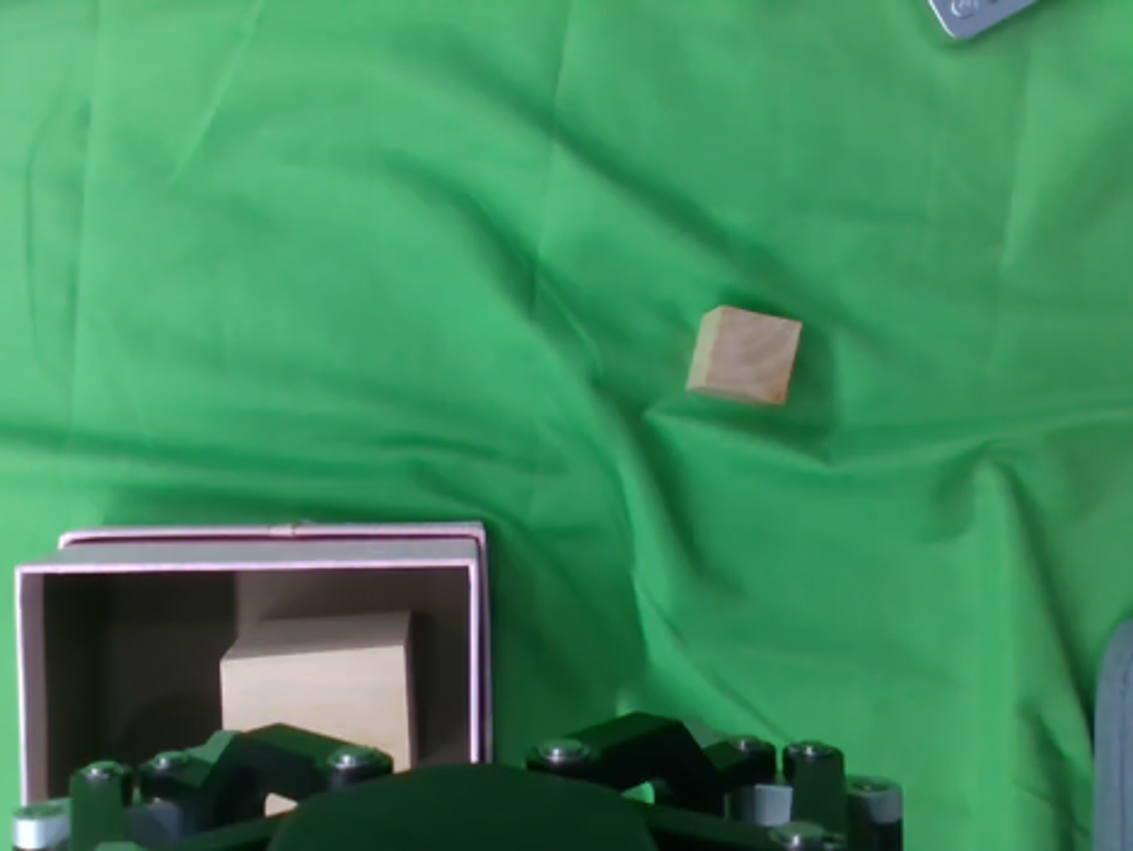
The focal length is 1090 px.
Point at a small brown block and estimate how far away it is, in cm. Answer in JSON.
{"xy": [747, 342], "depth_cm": 39.9}
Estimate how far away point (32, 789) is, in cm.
35.2
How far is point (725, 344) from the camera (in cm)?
40.0
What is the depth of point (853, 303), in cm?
42.6
